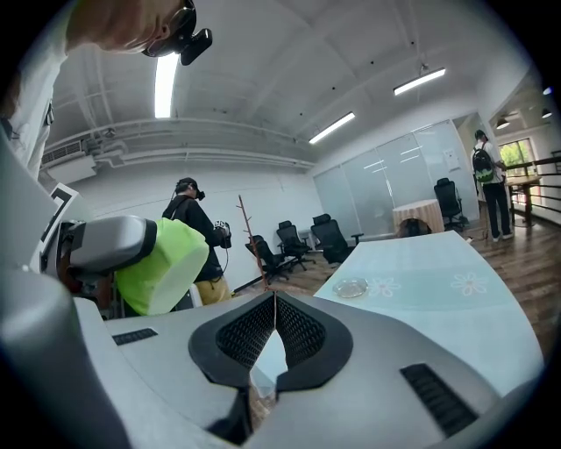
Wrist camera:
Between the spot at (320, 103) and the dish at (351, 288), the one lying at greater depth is the spot at (320, 103).
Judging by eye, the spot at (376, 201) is 10 ft from the camera.
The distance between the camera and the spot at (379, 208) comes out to 10 ft.
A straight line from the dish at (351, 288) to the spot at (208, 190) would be 9 ft long.
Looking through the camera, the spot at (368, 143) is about 9 ft away.
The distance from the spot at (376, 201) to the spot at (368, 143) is 5 ft.
